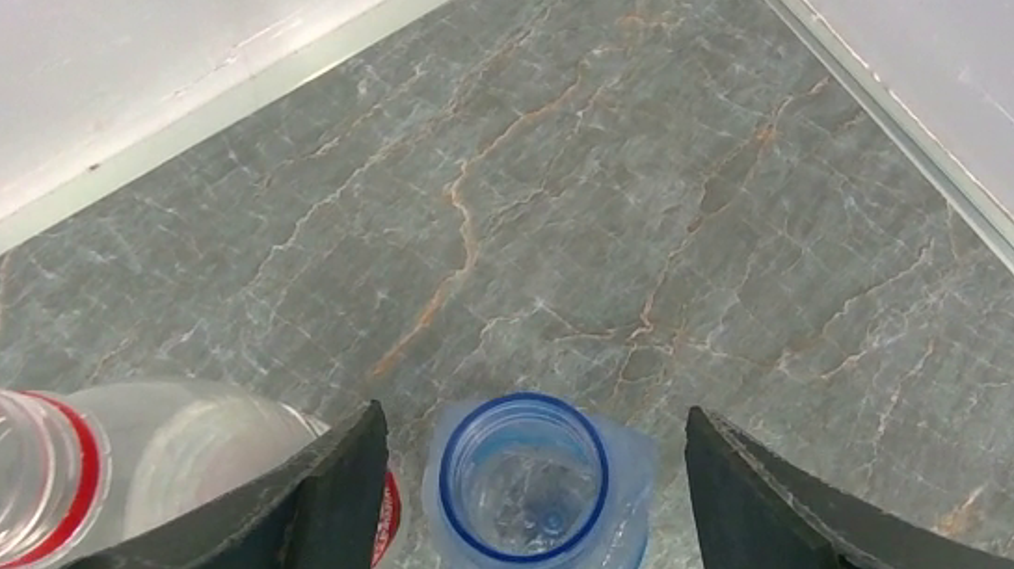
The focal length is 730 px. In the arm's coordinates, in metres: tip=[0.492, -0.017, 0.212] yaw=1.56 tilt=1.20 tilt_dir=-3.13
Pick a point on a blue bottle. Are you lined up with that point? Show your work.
Blue bottle: pixel (538, 486)
Spot straight below the gripper: (565, 507)
Error right in the image ≈ -0.012 m
Error up in the image ≈ 0.010 m
Image right, in the arm's axes = (cos(yaw), sin(yaw)) = (cos(1.56), sin(1.56)) = (0.011, 1.000)
Image up, in the arm's axes = (-sin(yaw), cos(yaw)) = (-1.000, 0.011)
Move = error right * image right + error up * image up = -0.012 * (0.011, 1.000) + 0.010 * (-1.000, 0.011) = (-0.010, -0.012) m
Target = tip + move = (0.492, -0.017) + (-0.010, -0.012) = (0.482, -0.029) m
Distance to move = sqrt((-0.010)^2 + (-0.012)^2) = 0.016 m
Lined up (within 0.02 m)? 0.016 < 0.02, so yes
